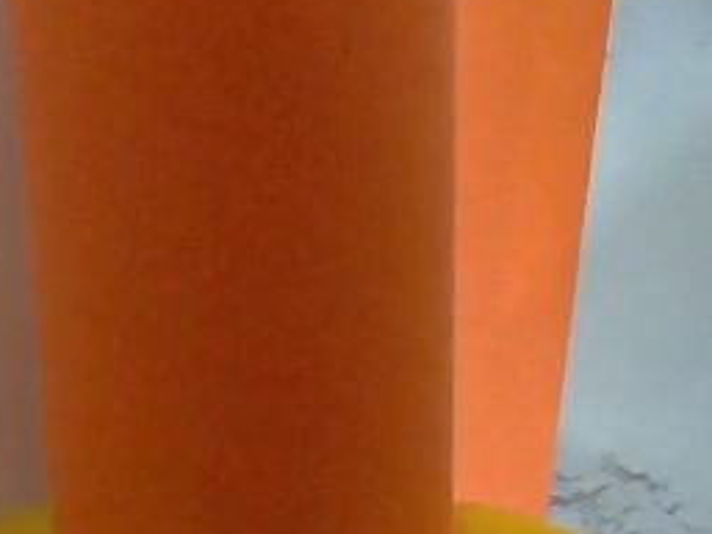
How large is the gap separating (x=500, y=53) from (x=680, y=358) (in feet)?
0.19

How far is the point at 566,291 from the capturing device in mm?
133

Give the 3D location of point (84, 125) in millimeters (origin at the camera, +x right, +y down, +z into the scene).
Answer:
(-15, -8, 58)

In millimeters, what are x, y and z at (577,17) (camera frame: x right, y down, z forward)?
(25, -28, 123)

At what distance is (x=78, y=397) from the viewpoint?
0.208 feet

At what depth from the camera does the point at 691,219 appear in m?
0.15

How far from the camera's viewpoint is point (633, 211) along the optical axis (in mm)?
140

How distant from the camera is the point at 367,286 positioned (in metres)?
0.06

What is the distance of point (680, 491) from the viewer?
0.16 m

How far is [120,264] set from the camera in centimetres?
5.9

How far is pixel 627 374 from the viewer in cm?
14.8

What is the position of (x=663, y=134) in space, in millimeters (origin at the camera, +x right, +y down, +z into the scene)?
(39, -17, 140)

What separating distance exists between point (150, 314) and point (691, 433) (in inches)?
4.66

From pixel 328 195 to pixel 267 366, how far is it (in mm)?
10

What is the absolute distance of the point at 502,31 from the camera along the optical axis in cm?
11.6
